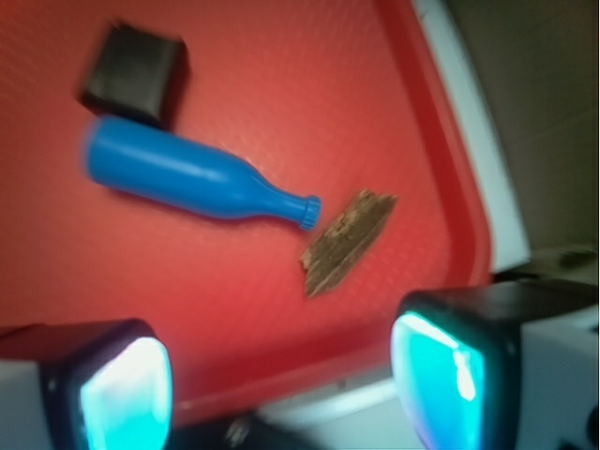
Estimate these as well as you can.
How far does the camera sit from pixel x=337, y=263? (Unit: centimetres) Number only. 19.8
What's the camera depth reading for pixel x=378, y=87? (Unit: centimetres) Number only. 22.0
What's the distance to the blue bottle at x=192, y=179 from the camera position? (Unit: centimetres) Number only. 16.5
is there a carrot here nope
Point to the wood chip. x=347, y=240
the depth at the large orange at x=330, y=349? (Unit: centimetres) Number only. no large orange in view
